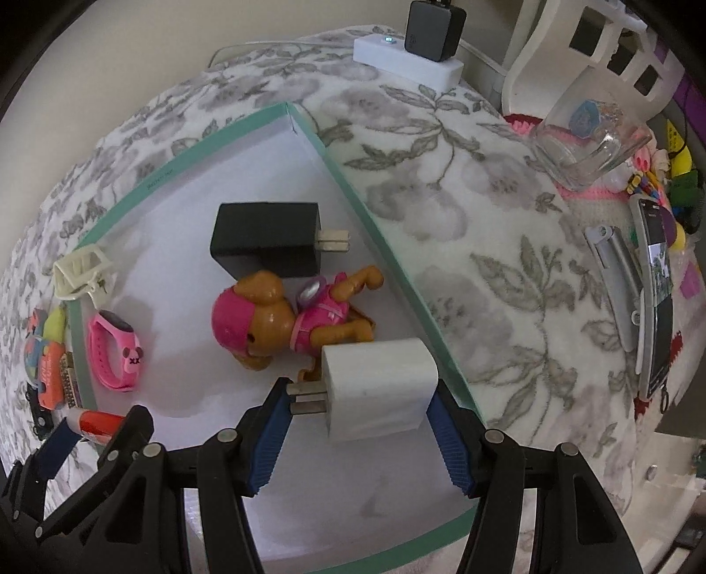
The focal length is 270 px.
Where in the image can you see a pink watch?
[114,348]

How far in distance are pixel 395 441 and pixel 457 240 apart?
0.125 meters

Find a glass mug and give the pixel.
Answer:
(586, 139)

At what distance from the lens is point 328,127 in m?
0.183

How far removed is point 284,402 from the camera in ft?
0.324

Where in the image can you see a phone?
(656, 292)

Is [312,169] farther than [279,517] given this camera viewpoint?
Yes

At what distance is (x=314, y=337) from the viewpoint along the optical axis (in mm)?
118

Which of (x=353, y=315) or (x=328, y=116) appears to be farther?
(x=328, y=116)

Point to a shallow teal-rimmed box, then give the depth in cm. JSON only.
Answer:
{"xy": [386, 250], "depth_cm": 12.9}

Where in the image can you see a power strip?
(407, 59)

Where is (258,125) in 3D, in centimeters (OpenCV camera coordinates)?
(-7.6, -14.2, 16.2)

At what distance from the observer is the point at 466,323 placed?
0.486 feet

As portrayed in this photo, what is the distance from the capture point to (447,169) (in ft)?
0.564

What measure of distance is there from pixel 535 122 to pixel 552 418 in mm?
290

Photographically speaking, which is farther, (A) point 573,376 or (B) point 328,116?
(B) point 328,116

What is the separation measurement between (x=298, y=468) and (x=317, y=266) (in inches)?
4.38

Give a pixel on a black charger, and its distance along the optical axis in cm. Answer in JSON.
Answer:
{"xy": [266, 240], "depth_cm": 11.6}

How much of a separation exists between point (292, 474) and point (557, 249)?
231 mm

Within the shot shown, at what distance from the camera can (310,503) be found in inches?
4.94

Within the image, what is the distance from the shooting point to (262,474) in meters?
0.068

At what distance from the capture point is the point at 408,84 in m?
0.198

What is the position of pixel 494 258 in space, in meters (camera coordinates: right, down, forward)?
(0.087, -0.033, 0.156)
